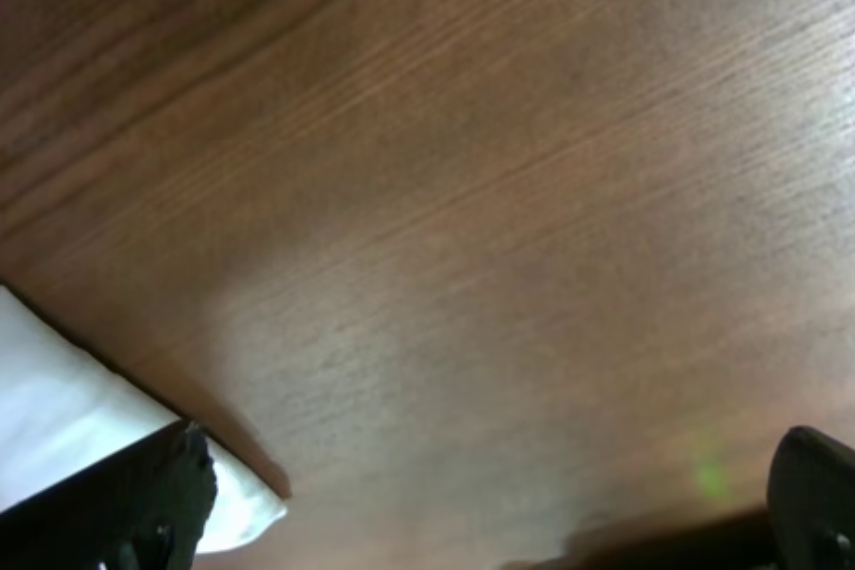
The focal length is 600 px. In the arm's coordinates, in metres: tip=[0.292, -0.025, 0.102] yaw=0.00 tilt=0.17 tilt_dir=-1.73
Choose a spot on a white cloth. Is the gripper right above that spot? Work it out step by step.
White cloth: at (0, 358)
Spot straight below the gripper: (502, 142)
Offset right in the picture ≈ -0.195 m
Offset up in the picture ≈ -0.089 m
Picture right, in the arm's axes = (cos(yaw), sin(yaw)) = (cos(0.00), sin(0.00)) = (1.000, 0.000)
Picture up, in the arm's axes = (-sin(yaw), cos(yaw)) = (0.000, 1.000)
Move = offset right × picture right + offset up × picture up = -0.195 × (1.000, 0.000) + (-0.089) × (0.000, 1.000) = (-0.195, -0.089) m
Target = tip + move = (0.292, -0.025) + (-0.195, -0.089) = (0.097, -0.114) m
Distance to move = √((-0.195)² + (-0.089)²) = 0.214 m
Lined up (within 0.02 m)? 0.214 ≥ 0.02, so no
